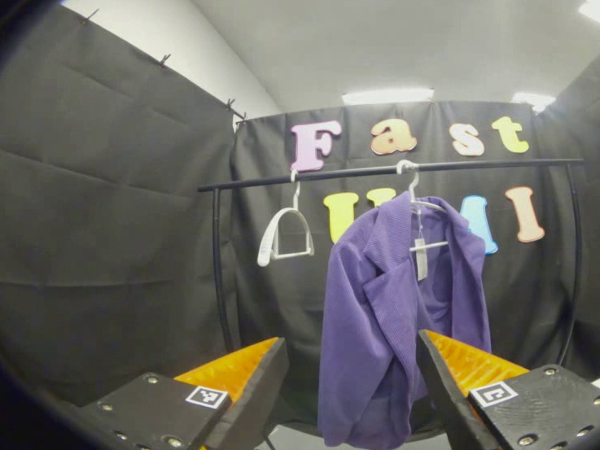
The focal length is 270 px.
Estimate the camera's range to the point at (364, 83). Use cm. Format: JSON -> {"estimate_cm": 253.9}
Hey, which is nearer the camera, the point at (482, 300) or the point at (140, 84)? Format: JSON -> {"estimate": "point at (482, 300)"}
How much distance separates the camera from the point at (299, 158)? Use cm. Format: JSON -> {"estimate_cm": 134.7}
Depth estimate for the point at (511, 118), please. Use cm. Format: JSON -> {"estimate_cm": 92.0}
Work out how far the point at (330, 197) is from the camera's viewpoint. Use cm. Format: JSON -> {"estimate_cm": 122.9}
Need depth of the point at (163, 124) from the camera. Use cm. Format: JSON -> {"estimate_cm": 101.9}
